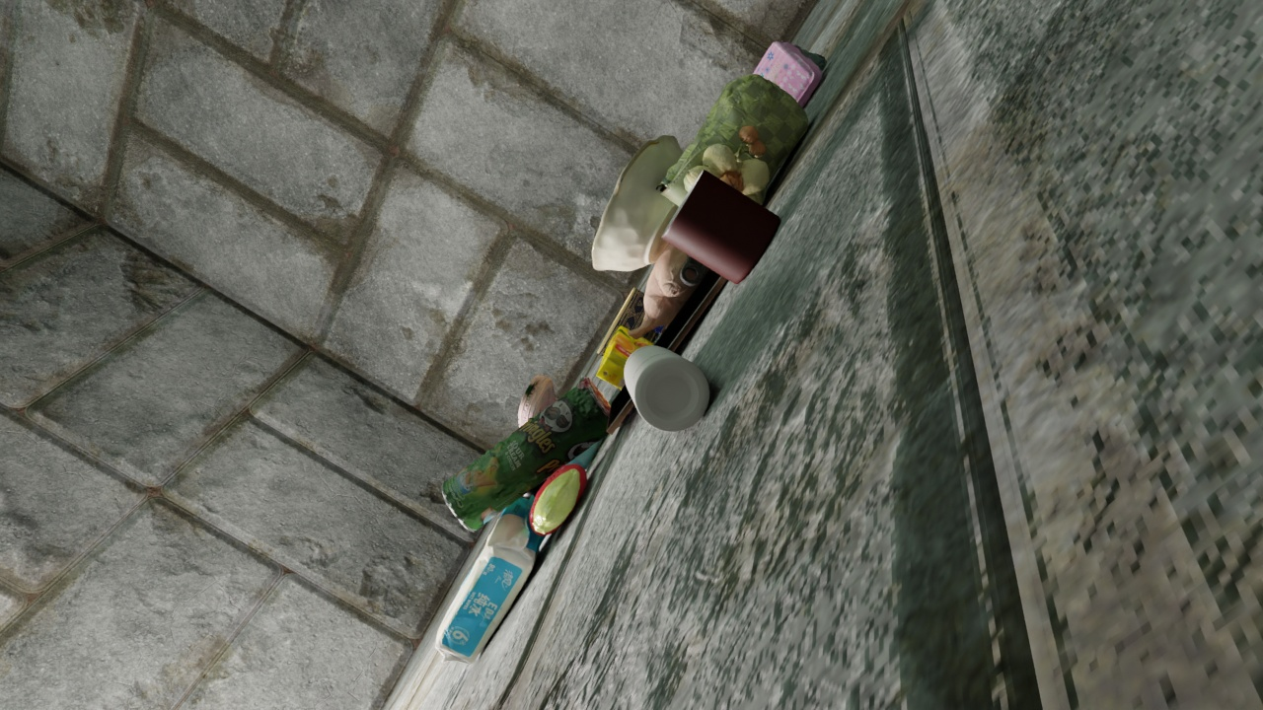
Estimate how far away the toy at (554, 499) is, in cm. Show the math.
Opposite edges: (579, 465), (534, 532)
Real size parallel to the image plane ≈ 9.3 cm
Size in pixels = sqrt((579 - 534)^2 + (532 - 465)^2) = 81 px
Focal length ≈ 910 px
Depth = focal length * real size / size in pixels = 910 * 9.3 / 81 = 104.5 cm
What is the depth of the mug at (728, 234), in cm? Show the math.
Opposite edges: (680, 205), (762, 257)
Real size parallel to the image plane ≈ 9.0 cm
Size in pixels = sqrt((762 - 680)^2 + (257 - 205)^2) = 97 px
Depth = focal length * real size / size in pixels = 910 * 9.0 / 97 = 84.4 cm
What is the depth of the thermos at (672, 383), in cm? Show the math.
Opposite edges: (625, 387), (710, 387)
Real size parallel to the image plane ≈ 6.9 cm
Size in pixels = 710 - 625 = 85 px
Depth = focal length * real size / size in pixels = 910 * 6.9 / 85 = 73.9 cm
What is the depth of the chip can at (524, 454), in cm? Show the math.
Opposite edges: (451, 513), (604, 399)
Real size parallel to the image plane ≈ 22.8 cm
Size in pixels = sqrt((604 - 451)^2 + (513 - 399)^2) = 191 px
Depth = focal length * real size / size in pixels = 910 * 22.8 / 191 = 108.6 cm
